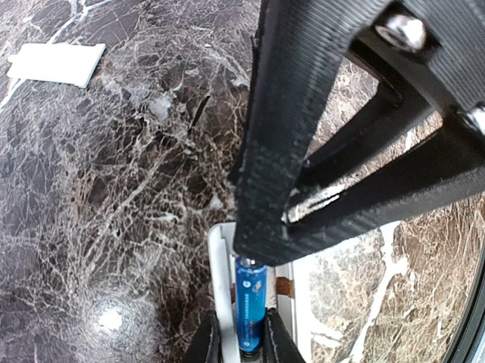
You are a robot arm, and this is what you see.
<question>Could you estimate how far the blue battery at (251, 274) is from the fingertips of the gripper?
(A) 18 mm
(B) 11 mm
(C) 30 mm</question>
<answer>(C) 30 mm</answer>
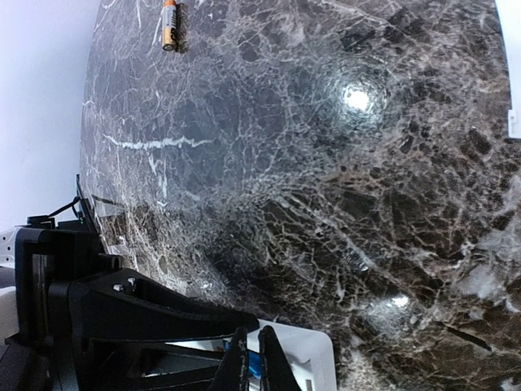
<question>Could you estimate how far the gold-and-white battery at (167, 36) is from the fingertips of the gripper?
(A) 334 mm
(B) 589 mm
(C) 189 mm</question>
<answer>(C) 189 mm</answer>
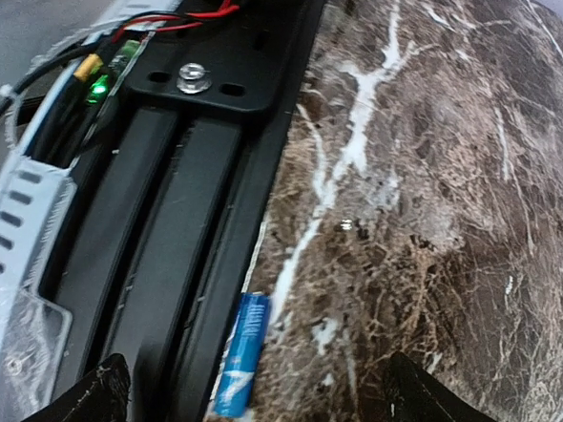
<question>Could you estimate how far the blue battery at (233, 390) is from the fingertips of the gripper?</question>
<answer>12 mm</answer>
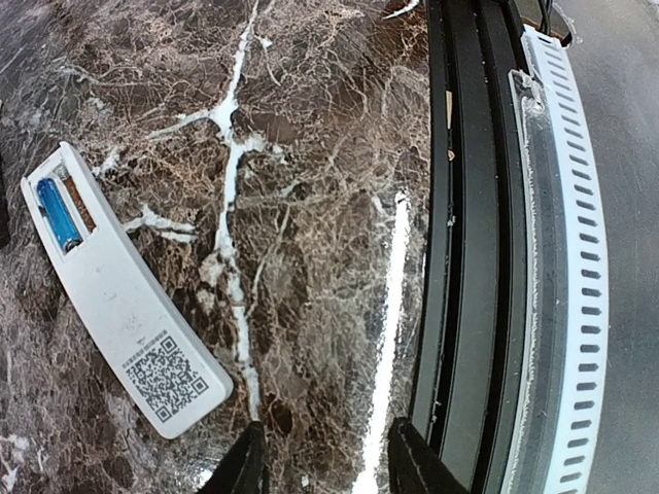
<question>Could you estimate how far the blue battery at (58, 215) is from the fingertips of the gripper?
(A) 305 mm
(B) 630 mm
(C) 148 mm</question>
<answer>(C) 148 mm</answer>
